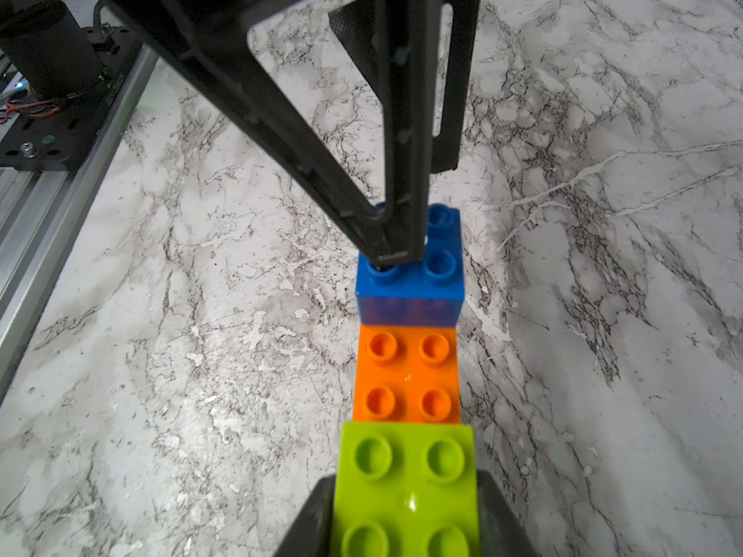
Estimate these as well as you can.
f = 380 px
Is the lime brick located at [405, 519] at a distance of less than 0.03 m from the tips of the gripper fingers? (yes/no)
yes
